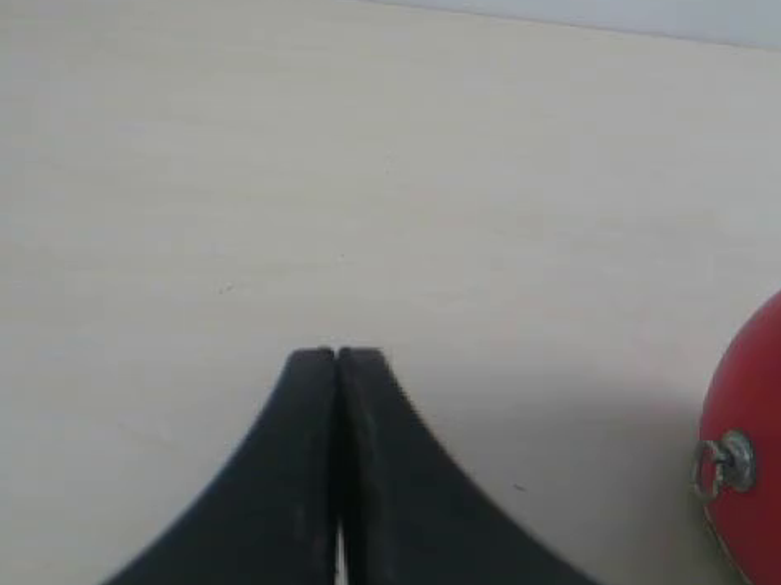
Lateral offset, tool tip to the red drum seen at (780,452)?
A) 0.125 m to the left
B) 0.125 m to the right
B) 0.125 m to the right
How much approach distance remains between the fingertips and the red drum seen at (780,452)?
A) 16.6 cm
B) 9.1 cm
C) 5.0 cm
B) 9.1 cm
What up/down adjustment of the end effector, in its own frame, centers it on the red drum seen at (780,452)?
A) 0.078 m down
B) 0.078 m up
A) 0.078 m down
